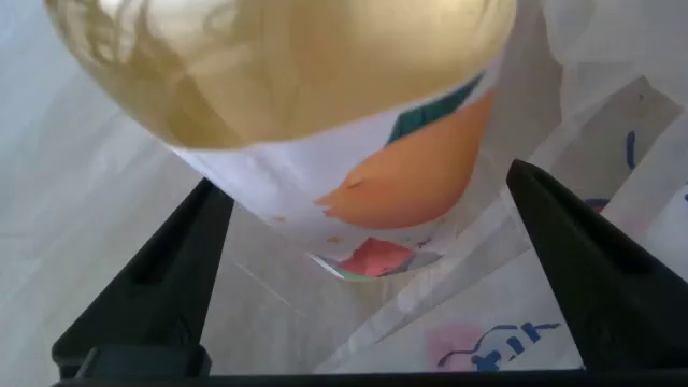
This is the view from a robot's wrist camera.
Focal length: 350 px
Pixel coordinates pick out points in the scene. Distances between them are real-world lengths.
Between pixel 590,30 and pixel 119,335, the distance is 0.196 metres.
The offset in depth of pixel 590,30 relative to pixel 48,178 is -0.075 metres.
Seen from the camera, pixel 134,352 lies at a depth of 0.062 metres.
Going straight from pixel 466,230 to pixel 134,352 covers 0.124 metres.
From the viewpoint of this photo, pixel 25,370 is 0.169 metres away.
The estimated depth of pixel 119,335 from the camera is 0.065 metres.
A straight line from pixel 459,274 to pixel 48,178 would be 0.255 metres long.
